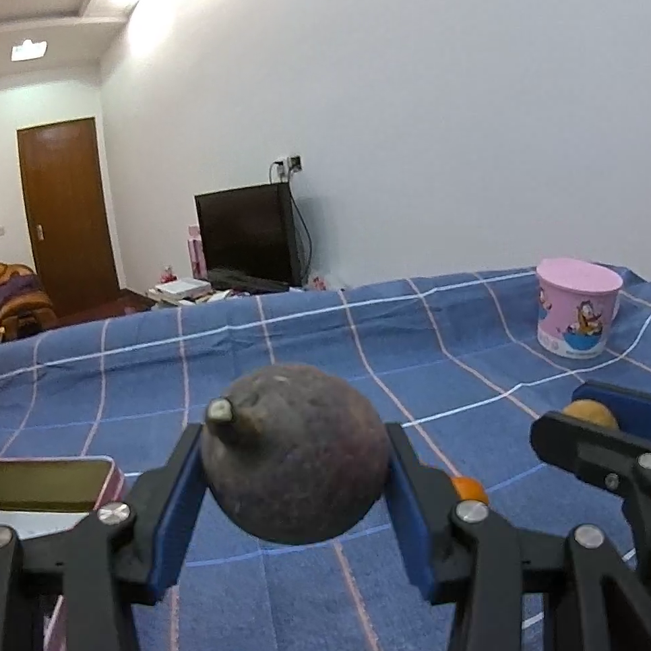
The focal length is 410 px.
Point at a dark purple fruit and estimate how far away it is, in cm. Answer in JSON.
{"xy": [295, 451], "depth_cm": 8.6}
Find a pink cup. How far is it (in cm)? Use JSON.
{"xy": [579, 292], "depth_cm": 33.2}
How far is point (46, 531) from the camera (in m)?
0.212
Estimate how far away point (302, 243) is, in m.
1.775
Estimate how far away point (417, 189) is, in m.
1.264
